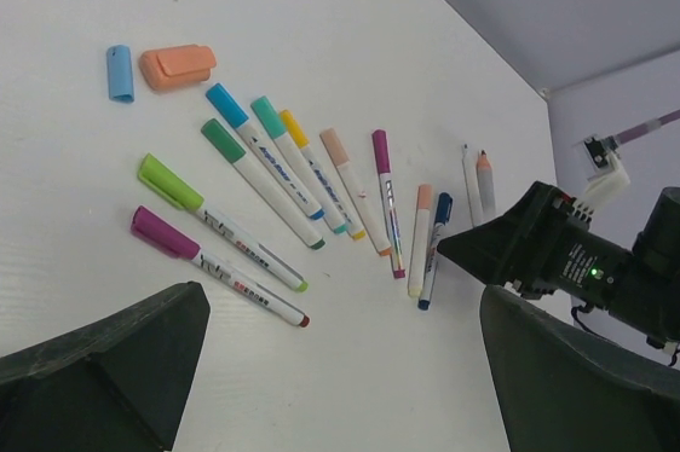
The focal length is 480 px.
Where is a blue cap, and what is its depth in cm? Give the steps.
Position in the image: (223, 102)
Edge pixels: (212, 88), (241, 123)
Apparent size = √((241 − 212)² + (123 − 88)²) = 45 px
Actual size ≈ 2.9 cm
Distance from the camera = focal length × actual size ÷ apparent size = 480 × 2.9 ÷ 45 = 30.9 cm
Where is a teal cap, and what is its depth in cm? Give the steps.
Position in the image: (263, 109)
Edge pixels: (257, 99), (280, 136)
Apparent size = √((280 − 257)² + (136 − 99)²) = 44 px
Actual size ≈ 3.1 cm
Distance from the camera = focal length × actual size ÷ apparent size = 480 × 3.1 ÷ 44 = 33.8 cm
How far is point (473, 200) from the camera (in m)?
0.585
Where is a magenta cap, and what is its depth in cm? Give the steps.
Position in the image: (148, 226)
Edge pixels: (133, 216), (193, 257)
Apparent size = √((193 − 133)² + (257 − 216)²) = 73 px
Actual size ≈ 4.1 cm
Distance from the camera = focal length × actual size ÷ apparent size = 480 × 4.1 ÷ 73 = 27.0 cm
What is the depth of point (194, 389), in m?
0.277
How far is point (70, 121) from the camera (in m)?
0.249
